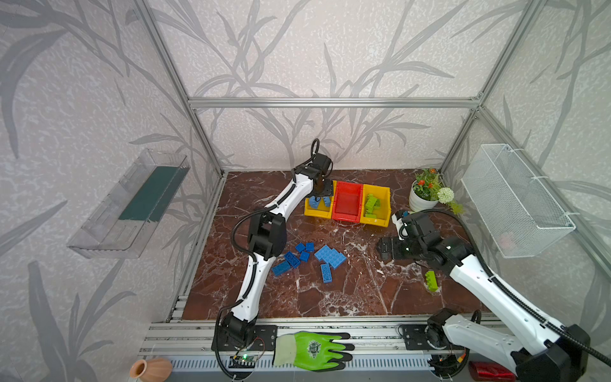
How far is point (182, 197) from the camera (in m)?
0.97
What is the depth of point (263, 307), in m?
0.81
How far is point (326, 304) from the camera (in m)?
0.82
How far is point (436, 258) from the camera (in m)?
0.53
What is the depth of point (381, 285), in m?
0.86
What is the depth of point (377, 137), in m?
1.13
